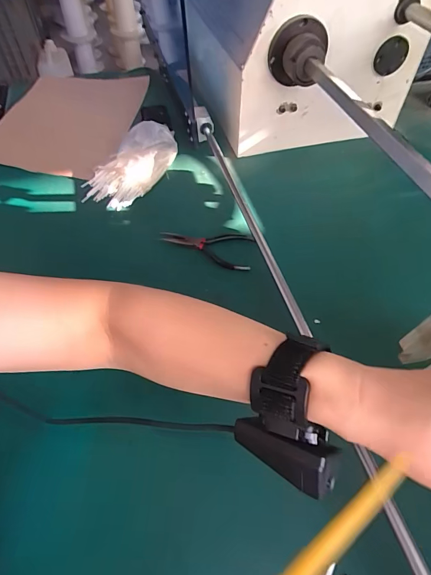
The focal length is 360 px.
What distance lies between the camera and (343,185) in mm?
610

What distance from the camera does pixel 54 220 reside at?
0.544 metres

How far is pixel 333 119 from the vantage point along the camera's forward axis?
2.057 ft

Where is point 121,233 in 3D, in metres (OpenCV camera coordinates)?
(-0.138, -0.079, 0.523)

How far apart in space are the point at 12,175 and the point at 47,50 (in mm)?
2050

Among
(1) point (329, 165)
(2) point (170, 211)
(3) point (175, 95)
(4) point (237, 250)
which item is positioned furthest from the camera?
(3) point (175, 95)

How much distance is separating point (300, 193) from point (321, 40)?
0.222 m

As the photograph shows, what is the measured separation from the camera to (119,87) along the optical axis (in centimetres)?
77.9

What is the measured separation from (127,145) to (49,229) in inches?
7.64

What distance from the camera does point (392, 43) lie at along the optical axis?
21.68 inches

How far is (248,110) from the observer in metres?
0.572

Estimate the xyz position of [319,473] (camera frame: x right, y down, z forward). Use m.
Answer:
(0.063, 0.113, 0.217)

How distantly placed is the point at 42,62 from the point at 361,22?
2.242 m

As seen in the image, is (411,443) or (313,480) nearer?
(411,443)

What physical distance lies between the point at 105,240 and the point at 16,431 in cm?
28.4

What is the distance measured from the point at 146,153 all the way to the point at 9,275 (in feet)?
1.285

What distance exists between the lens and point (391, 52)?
0.559 meters

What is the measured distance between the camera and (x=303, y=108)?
0.592 m

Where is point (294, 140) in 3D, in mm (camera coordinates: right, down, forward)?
(140, -261, 637)

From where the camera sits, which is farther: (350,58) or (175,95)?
(175,95)

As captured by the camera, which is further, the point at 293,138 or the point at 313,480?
the point at 293,138

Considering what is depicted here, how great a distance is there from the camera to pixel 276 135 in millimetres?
619

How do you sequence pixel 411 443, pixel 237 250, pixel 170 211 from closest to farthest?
1. pixel 411 443
2. pixel 237 250
3. pixel 170 211
